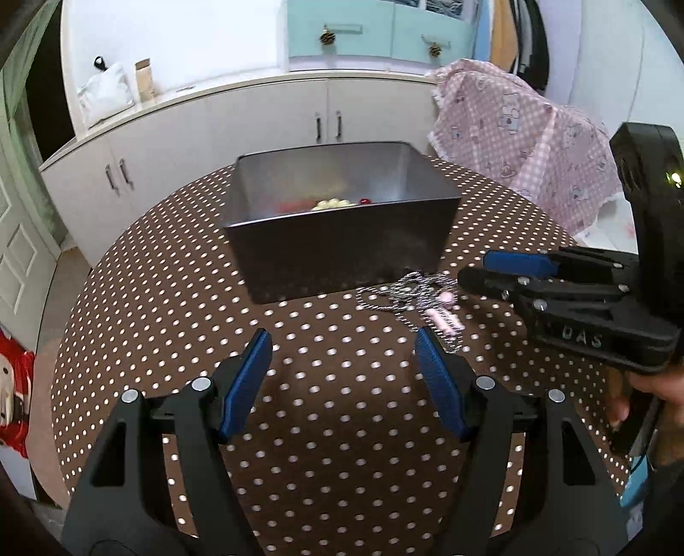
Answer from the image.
[request] What distance separates the dark rectangular metal tin @ x=342, y=252 from the camera in centimetres? Just the number.
[reply] 15.3
[request] What distance separates the round counter @ x=171, y=299 from the camera in centimetres? Just the number.
[reply] 16.8
[request] What distance separates pixel x=184, y=127 from the camera in centimetres? Just the number.
[reply] 61.9
